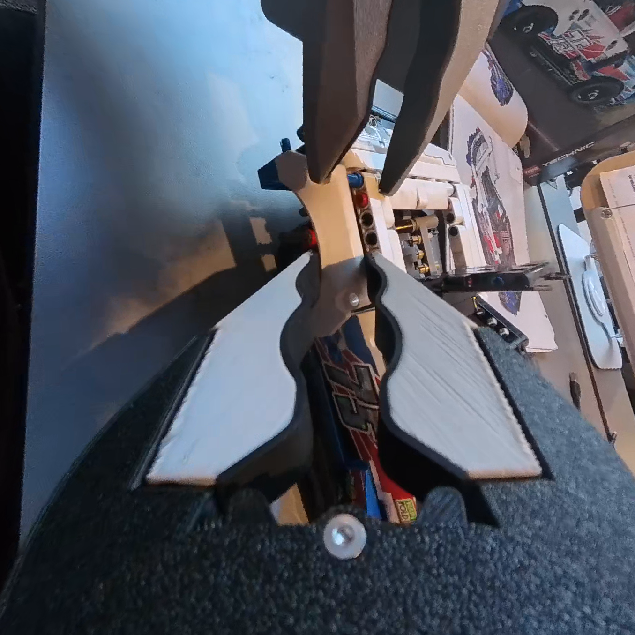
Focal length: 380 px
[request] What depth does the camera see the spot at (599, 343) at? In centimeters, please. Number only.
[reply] 53.7
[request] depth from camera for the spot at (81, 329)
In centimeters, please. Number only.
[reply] 14.0
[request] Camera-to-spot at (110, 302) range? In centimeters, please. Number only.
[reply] 14.7
